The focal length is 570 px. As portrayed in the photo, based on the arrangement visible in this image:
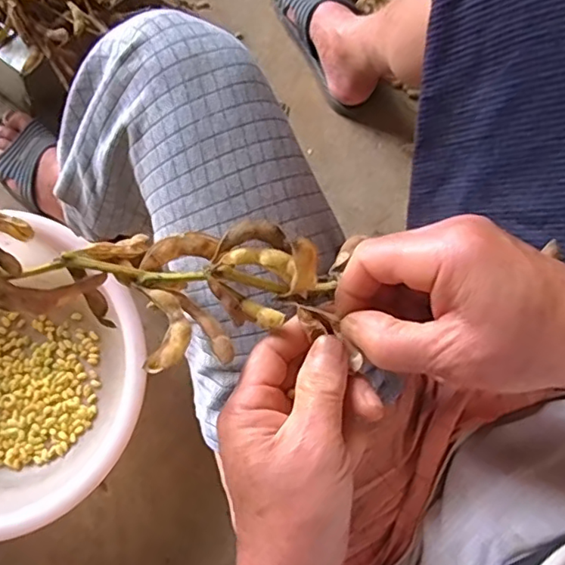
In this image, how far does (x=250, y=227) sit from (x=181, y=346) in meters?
0.077

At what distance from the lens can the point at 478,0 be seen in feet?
1.351

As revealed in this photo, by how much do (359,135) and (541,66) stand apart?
1.520ft

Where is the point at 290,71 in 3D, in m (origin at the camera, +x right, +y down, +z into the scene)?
(0.007, -0.311, 0.870)

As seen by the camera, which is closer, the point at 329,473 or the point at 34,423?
the point at 329,473

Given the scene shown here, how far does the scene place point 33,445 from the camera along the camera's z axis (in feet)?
2.223

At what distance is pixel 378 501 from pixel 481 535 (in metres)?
0.057

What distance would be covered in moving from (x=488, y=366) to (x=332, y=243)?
5.22 inches

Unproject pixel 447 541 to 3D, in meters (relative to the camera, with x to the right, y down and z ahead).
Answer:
(0.088, 0.143, 0.325)

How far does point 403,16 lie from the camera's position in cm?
56.3

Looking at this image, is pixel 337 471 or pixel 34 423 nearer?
pixel 337 471

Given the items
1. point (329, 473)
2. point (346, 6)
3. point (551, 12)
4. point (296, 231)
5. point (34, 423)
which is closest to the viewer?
point (329, 473)

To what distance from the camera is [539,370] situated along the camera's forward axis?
0.865 feet

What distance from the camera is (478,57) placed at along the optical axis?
0.424 metres

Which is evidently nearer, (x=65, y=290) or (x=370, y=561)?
(x=65, y=290)

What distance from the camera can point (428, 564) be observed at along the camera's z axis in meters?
0.326

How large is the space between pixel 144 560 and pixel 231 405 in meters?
0.503

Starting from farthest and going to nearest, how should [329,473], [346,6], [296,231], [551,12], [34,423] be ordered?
[346,6], [34,423], [551,12], [296,231], [329,473]

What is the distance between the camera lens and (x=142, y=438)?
73.0 centimetres

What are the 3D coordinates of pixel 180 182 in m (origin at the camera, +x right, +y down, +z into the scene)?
(-0.060, -0.057, 0.328)

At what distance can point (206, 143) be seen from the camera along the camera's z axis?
32.5 cm

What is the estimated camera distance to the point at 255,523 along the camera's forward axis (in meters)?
0.271

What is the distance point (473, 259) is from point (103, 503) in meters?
0.594
